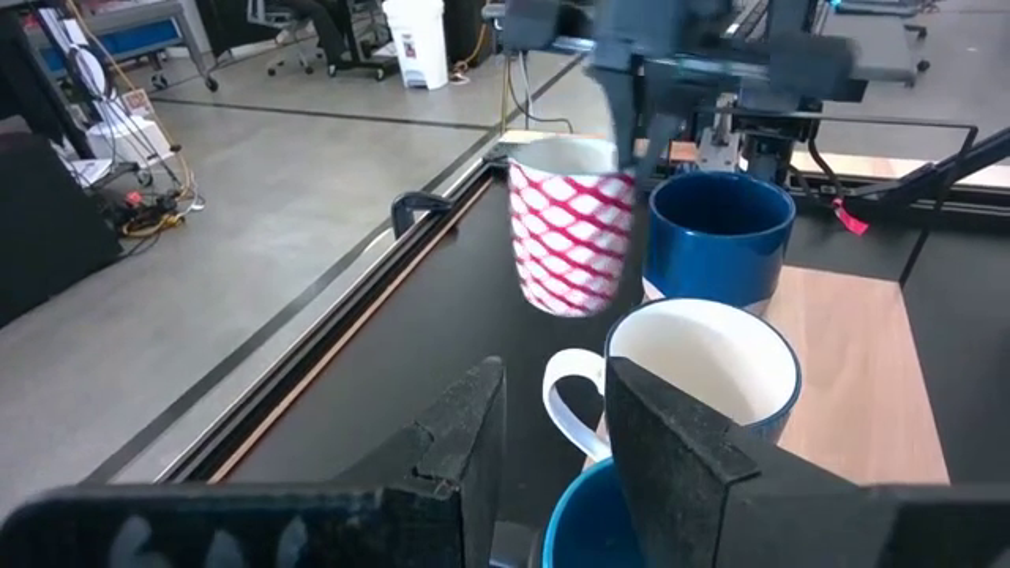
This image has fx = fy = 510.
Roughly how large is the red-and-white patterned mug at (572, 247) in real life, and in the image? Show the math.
Real size: about 12.2 cm
Endpoints: (572, 138), (572, 316)
Size in the image = 316 - 138 = 178 px
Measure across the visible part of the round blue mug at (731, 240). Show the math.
Real size: about 9.7 cm
Endpoints: (649, 230), (785, 248)
Size in the image = sqrt((785 - 649)^2 + (248 - 230)^2) = 137 px
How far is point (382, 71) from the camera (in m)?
4.478
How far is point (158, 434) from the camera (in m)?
1.523
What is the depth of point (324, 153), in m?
3.178
